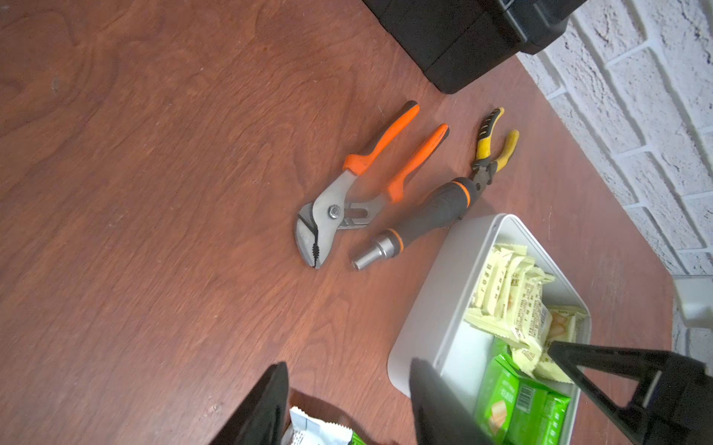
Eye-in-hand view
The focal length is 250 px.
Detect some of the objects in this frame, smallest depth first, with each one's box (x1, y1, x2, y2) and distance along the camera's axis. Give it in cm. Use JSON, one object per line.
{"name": "orange handled pliers", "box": [295, 101, 449, 268], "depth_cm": 20.2}
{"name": "white plastic bin", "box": [388, 214, 592, 445], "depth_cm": 20.7}
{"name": "yellow snack packet", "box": [481, 245, 527, 319], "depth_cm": 23.3}
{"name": "yellow snack packet", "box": [481, 245, 514, 316], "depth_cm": 23.4}
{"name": "yellow snack packet", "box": [469, 245, 512, 310], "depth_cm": 23.8}
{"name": "yellow snack packet", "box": [464, 308, 526, 347], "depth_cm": 23.8}
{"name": "black screwdriver handle", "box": [382, 177, 482, 256], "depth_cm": 24.0}
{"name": "black toolbox", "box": [363, 0, 585, 94], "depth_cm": 24.3}
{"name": "yellow snack packet", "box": [499, 257, 534, 330], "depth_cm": 25.6}
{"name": "green snack package", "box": [505, 378, 570, 445], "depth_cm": 26.0}
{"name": "green snack package", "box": [475, 355, 520, 445], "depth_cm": 26.2}
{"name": "yellow snack packet", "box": [507, 266, 546, 342], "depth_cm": 26.6}
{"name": "yellow snack packet", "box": [512, 296, 553, 377], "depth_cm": 26.8}
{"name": "green snack package", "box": [488, 337, 511, 359], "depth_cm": 28.1}
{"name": "yellow handled pliers", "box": [470, 107, 520, 186], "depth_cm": 30.2}

